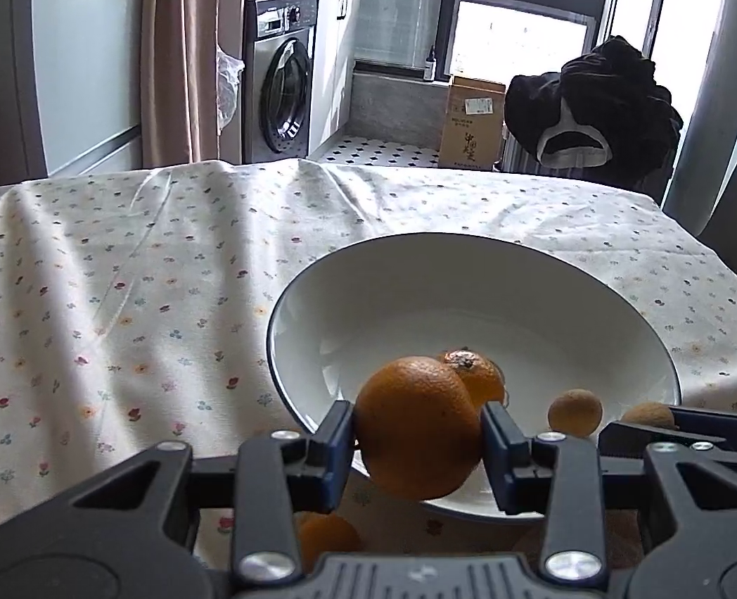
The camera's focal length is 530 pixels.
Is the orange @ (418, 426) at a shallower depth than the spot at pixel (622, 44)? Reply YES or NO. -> YES.
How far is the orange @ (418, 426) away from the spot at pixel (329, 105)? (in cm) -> 245.5 cm.
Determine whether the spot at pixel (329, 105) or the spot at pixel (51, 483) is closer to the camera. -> The spot at pixel (51, 483).
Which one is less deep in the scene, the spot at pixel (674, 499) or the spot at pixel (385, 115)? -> The spot at pixel (674, 499).
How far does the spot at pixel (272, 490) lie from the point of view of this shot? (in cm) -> 8.1 cm.
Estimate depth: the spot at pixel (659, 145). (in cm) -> 104.7 cm.
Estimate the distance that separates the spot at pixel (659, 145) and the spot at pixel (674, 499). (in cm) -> 122.6 cm.
